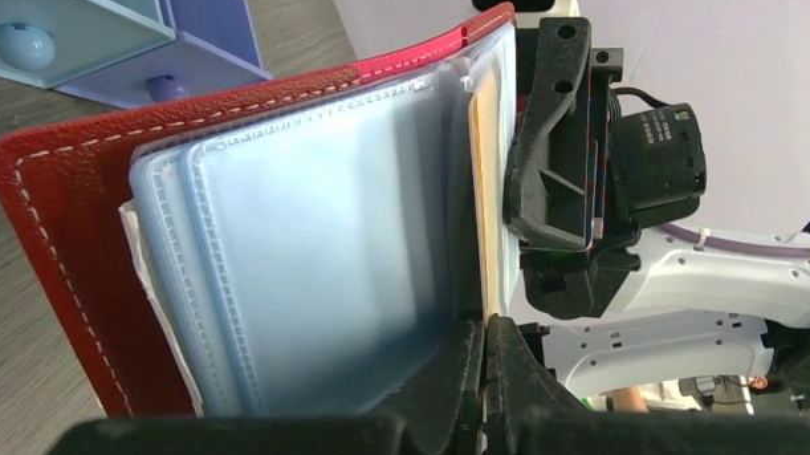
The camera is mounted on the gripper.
> Is my hand nearer to the wallet or to the red cover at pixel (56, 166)?
Between the red cover and the wallet, the end-of-arm tool is nearest to the wallet.
